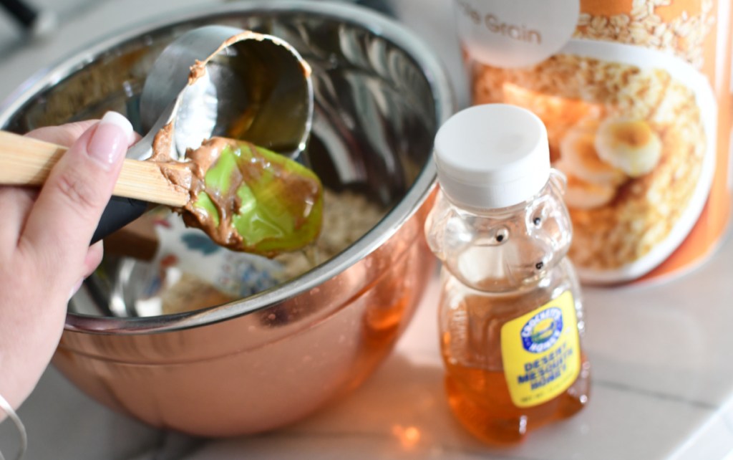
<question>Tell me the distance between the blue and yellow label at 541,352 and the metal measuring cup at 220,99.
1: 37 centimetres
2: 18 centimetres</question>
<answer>2: 18 centimetres</answer>
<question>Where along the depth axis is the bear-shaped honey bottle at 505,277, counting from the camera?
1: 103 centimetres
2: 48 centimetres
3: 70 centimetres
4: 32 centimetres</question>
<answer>2: 48 centimetres</answer>
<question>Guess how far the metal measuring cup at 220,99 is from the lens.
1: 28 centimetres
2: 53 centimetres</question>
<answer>2: 53 centimetres</answer>
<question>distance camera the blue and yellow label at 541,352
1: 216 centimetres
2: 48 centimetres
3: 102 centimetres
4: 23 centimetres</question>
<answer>2: 48 centimetres</answer>
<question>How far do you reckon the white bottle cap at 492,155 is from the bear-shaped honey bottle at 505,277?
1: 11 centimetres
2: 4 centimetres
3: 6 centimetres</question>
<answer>3: 6 centimetres</answer>
